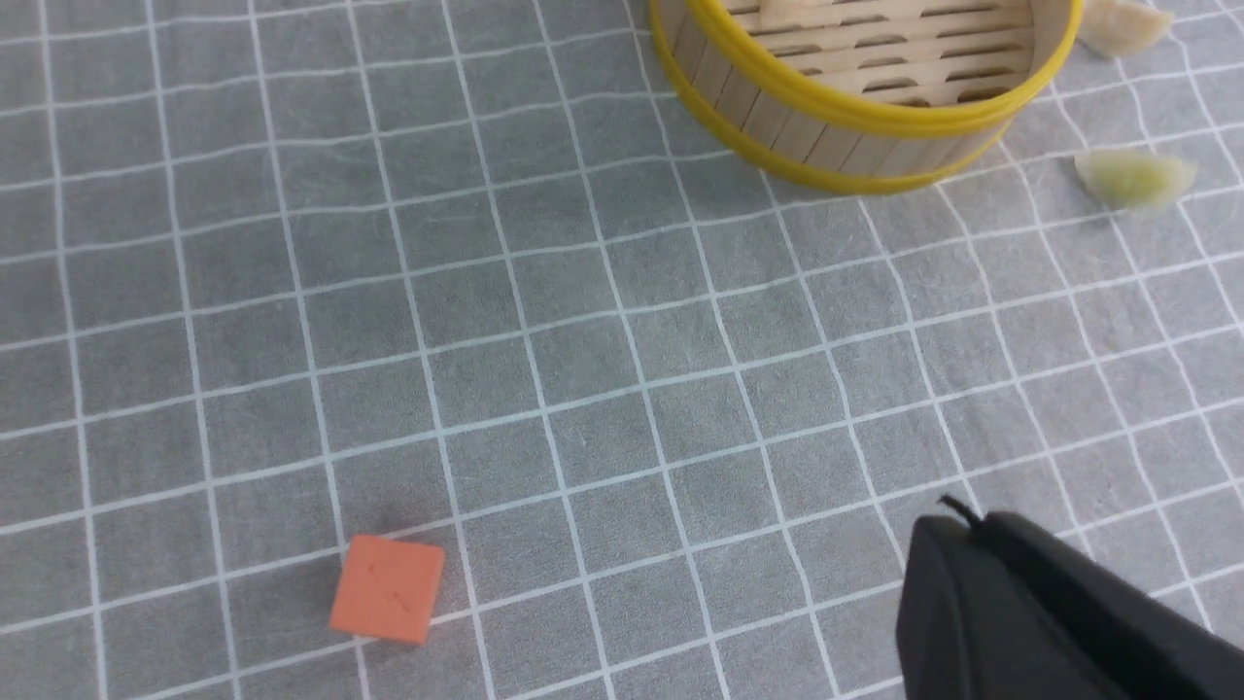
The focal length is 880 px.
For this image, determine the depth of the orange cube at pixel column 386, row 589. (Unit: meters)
Approximately 0.342 meters.
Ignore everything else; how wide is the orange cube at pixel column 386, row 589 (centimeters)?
3.7 centimeters wide.
